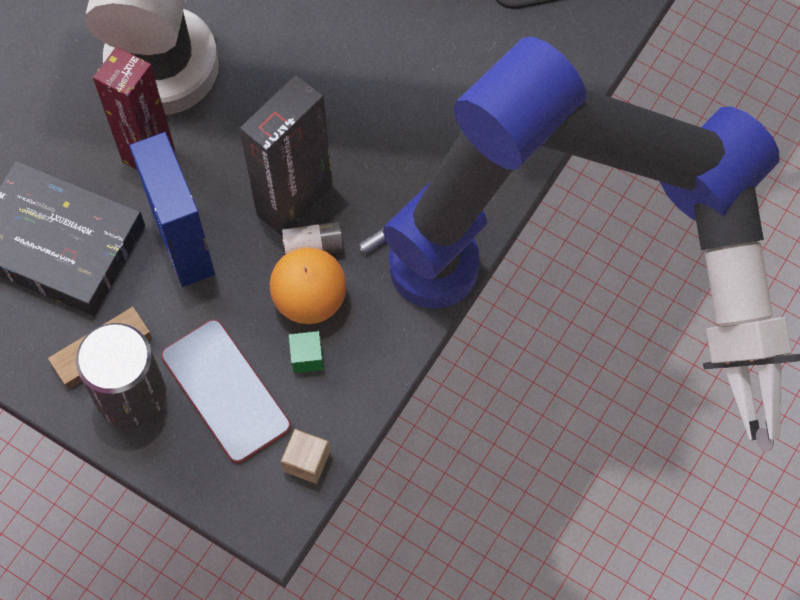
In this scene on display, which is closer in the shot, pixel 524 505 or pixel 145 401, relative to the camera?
pixel 145 401

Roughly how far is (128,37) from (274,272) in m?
0.29

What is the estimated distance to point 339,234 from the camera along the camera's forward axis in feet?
5.67

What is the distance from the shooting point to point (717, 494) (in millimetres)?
2446

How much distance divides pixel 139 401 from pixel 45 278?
18.6 centimetres

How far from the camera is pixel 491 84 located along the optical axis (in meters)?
1.27

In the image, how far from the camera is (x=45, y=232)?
5.670 feet

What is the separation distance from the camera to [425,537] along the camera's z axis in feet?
7.95

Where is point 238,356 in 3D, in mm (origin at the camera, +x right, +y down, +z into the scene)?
(-168, 59, 1702)

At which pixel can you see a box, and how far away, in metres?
(63, 237), 1.726 metres

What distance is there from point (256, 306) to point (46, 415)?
0.24 meters

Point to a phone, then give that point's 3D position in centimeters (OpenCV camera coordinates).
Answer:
(226,391), at (-17.9, 9.4, 168.7)

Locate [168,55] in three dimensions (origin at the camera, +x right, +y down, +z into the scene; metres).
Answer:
(-0.250, -0.264, 1.762)

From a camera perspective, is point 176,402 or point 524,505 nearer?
point 176,402

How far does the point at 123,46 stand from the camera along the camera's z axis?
5.617 feet

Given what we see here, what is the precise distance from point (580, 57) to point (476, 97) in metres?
0.61

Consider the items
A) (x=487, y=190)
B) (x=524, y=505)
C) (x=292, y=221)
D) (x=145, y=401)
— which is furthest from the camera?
(x=524, y=505)

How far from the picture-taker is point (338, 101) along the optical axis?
5.999ft

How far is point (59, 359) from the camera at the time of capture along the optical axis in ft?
5.55
